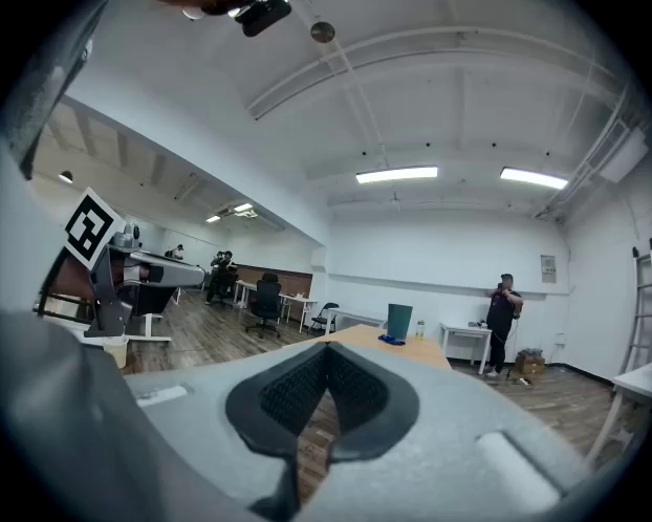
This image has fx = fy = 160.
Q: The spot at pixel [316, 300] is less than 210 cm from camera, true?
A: No.
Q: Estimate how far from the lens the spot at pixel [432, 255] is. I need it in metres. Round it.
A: Looks like 2.79 m.
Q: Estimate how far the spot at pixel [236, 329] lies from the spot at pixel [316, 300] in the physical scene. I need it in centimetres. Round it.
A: Around 183 cm.
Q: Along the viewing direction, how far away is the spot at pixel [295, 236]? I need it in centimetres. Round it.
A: It's about 467 cm away.
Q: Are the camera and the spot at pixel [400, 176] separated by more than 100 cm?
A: Yes.
